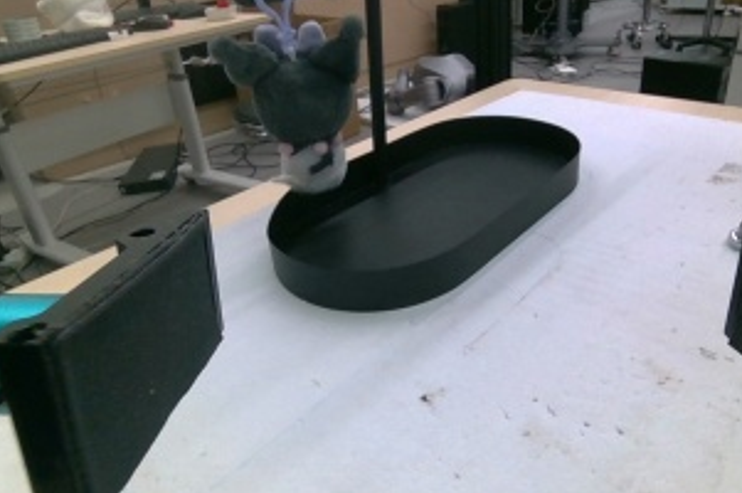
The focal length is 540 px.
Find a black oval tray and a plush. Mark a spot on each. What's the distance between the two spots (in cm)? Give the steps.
Black oval tray: pixel (385, 240), depth ≈ 39.2 cm
Plush: pixel (297, 67), depth ≈ 33.6 cm
Offset across the image ≈ 12.4 cm
Depth offset = 39.2 - 33.6 = 5.6 cm
Distance = √(offset across the image² + depth offset²) = √(12.4² + 5.6²) = 13.6 cm
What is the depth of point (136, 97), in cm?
179.7
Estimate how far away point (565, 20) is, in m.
3.424
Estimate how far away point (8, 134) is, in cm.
147.5
